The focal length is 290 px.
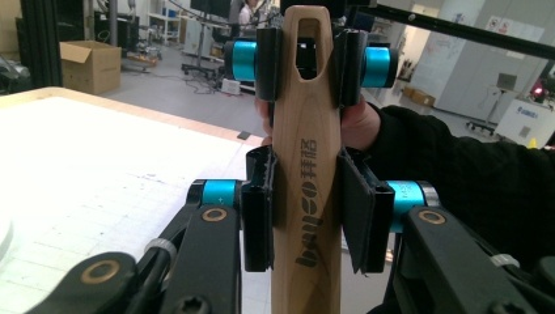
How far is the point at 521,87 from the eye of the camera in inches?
145.00

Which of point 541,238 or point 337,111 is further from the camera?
point 541,238

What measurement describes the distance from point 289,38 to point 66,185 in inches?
14.01

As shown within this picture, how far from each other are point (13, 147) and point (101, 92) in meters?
2.340

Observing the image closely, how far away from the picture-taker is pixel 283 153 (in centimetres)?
8.3

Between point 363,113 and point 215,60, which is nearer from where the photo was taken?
point 363,113

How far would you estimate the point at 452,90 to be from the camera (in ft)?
13.382

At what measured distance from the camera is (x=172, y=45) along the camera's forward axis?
420.1 centimetres

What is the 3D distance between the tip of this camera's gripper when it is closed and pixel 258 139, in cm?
49.6

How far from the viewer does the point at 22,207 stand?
28.6 cm

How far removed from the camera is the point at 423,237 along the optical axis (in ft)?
0.208

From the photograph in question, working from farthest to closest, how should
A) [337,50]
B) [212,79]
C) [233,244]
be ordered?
1. [212,79]
2. [337,50]
3. [233,244]

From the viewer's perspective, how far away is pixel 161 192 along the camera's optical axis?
359 mm

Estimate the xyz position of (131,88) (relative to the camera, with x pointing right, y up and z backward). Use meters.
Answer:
(-1.377, 0.648, -2.664)

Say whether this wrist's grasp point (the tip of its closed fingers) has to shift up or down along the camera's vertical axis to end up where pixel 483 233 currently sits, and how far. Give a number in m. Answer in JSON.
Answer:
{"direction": "down", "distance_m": 0.063}

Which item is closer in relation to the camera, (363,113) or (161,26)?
(363,113)

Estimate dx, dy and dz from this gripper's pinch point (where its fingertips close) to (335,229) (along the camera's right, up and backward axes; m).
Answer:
(0.008, -0.014, 0.028)

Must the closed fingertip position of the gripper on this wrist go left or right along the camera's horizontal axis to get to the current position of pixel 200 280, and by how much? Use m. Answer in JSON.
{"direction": "left", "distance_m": 0.023}

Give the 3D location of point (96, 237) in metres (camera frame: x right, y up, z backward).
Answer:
(-0.176, -0.078, -0.273)

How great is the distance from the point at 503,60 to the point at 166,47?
4680 mm

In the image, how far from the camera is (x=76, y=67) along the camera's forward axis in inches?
86.19

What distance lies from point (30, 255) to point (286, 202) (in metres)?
0.274

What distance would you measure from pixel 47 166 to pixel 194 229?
1.301 ft

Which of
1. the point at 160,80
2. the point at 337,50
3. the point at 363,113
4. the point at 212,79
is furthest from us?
the point at 212,79

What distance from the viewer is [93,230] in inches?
11.03

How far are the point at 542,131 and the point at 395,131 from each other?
3495mm

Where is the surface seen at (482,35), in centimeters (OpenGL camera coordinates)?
(60.9, 36.1, -83.9)
